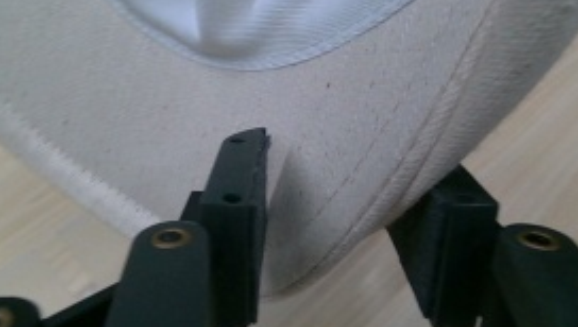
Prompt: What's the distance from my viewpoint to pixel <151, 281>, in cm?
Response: Approx. 6.5 centimeters.

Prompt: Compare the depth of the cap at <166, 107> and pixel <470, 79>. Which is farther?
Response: The cap at <166, 107>.

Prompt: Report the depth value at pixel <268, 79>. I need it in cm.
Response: Approx. 14.7 centimeters.

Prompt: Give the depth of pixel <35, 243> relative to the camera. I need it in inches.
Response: Approx. 10.9 inches.

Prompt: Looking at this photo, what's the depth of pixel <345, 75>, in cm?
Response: Approx. 11.4 centimeters.

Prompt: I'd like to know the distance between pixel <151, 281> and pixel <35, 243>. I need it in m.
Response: Approx. 0.253 meters.

